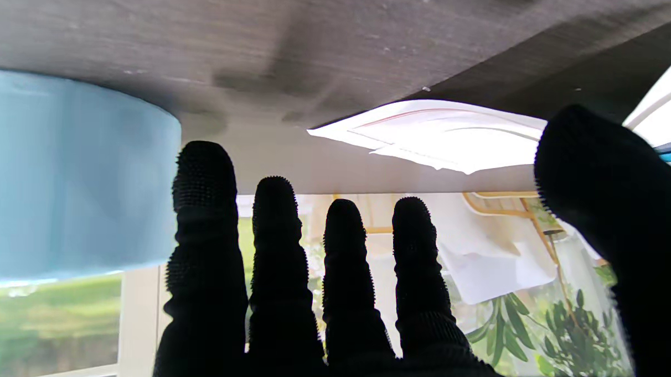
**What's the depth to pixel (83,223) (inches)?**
3.8

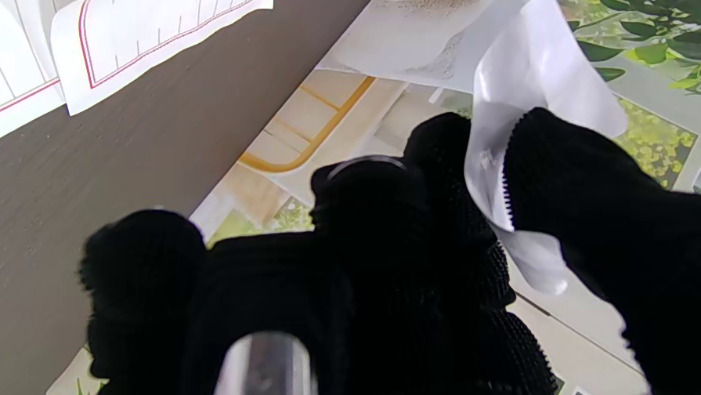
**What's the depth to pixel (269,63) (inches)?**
17.4

